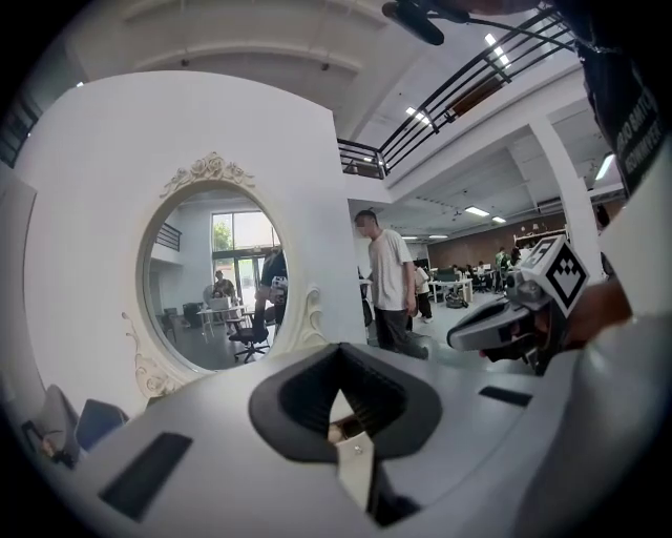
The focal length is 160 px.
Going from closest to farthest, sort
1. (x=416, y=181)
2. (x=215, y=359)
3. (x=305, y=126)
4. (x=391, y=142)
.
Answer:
1. (x=215, y=359)
2. (x=305, y=126)
3. (x=416, y=181)
4. (x=391, y=142)

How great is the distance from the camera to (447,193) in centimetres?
283.5

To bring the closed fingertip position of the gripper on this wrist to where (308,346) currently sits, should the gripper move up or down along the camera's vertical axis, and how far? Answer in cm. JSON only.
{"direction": "down", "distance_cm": 17.2}

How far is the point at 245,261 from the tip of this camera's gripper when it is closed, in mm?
420

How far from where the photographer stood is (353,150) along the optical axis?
267.2 centimetres

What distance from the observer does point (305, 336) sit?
431 mm

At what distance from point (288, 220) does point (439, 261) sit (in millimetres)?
5991

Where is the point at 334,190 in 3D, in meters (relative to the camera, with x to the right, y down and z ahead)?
(-0.010, -0.292, 0.556)

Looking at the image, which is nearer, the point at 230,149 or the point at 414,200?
the point at 230,149

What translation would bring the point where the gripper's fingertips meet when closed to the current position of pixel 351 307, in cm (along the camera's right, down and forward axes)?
(4.1, 8.0, 42.9)

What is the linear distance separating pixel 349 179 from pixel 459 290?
480.9 centimetres

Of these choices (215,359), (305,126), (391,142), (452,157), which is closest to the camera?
(215,359)

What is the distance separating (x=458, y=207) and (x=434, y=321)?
10.232ft

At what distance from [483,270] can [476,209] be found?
2.785 m

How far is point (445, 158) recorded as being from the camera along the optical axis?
173.9 cm

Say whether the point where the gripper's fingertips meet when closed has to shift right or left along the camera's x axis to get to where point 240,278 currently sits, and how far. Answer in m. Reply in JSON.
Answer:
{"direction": "left", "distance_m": 0.283}

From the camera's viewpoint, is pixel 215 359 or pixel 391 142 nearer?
pixel 215 359

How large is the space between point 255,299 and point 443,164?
277.3 cm

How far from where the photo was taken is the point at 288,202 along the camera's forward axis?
1.528ft

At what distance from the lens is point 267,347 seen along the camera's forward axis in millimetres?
416

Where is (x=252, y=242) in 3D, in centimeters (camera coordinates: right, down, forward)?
(-24.5, -7.8, 42.6)

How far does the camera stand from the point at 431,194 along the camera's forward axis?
287.8 cm

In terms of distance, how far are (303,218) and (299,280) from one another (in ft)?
0.655

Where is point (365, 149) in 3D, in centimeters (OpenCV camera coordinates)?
(59.4, -246.2, 279.9)

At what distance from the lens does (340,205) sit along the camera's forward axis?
1.848ft

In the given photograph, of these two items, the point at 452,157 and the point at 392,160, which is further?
the point at 392,160

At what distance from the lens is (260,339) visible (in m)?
0.416
